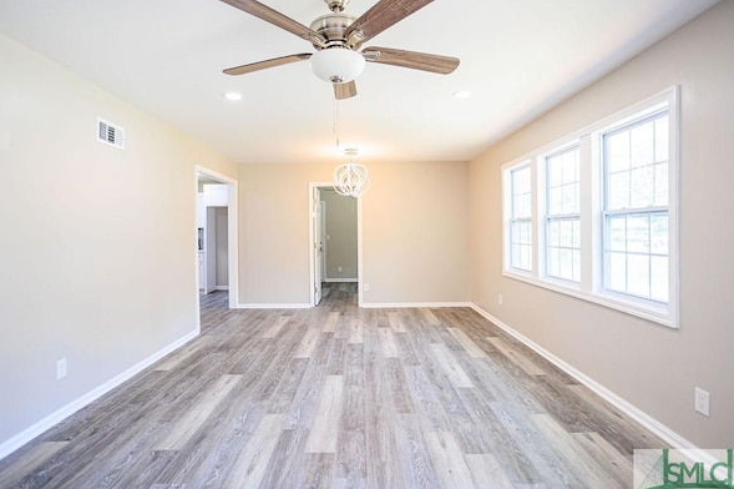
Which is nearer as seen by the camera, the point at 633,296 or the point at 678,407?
the point at 678,407

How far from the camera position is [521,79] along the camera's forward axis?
2713 millimetres

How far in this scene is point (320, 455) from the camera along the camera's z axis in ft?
6.65

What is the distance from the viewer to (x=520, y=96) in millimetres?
3068

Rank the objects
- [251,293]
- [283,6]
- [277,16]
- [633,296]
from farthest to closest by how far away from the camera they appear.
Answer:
[251,293] > [633,296] > [283,6] > [277,16]

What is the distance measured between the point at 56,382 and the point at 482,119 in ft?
13.8

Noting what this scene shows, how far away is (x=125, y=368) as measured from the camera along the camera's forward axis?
3077 mm

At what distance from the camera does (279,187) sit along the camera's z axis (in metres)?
5.93

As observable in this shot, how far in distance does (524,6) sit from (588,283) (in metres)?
2.15

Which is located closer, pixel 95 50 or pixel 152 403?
pixel 95 50

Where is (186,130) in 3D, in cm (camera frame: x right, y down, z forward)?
(-205, -130, 395)

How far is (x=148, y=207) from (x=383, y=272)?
144 inches

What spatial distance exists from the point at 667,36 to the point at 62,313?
14.0 ft

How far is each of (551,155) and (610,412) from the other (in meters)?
2.37

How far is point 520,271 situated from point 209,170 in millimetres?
4305

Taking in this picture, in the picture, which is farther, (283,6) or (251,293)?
(251,293)

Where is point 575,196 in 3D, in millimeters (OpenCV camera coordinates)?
(1935, -450, 3304)

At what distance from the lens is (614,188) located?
275cm

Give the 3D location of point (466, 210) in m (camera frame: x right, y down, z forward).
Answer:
(1.69, -0.59, 6.02)

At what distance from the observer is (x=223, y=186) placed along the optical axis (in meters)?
7.35

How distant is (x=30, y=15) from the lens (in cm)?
182

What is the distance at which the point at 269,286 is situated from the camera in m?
5.99

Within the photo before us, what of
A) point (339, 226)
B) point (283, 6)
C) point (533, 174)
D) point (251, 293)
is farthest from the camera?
point (339, 226)
